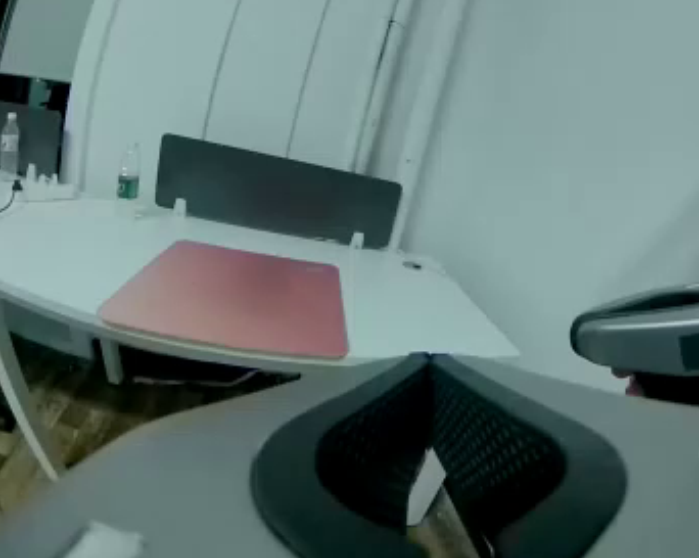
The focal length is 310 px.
shallower of the mat near (234, 301) and pixel (514, 203) ... The mat near (234, 301).
measured depth of pixel (567, 9) ... 50.7cm.
depth at pixel (640, 227) ... 41.6cm.
nearer of pixel (677, 215) and pixel (295, 209) ... Pixel (677, 215).
lens-to-pixel (336, 45) distance ... 88.4cm.
